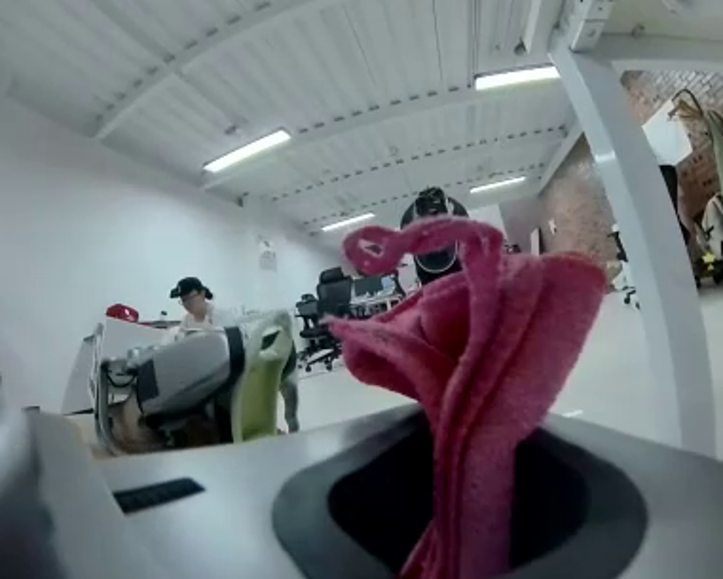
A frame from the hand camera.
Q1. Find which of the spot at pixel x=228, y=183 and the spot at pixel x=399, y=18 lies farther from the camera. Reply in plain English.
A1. It would be the spot at pixel x=228, y=183.

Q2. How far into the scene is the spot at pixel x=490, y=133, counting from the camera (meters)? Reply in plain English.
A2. Maybe 3.90 m.

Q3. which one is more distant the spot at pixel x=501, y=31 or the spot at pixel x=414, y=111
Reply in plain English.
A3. The spot at pixel x=414, y=111 lies farther out.

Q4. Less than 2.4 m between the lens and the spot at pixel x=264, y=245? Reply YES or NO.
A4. NO

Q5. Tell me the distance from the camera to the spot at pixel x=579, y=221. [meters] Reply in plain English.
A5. Close to 3.93 m.

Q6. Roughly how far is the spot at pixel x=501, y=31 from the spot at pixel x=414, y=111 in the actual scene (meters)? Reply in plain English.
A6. Just about 1.41 m.

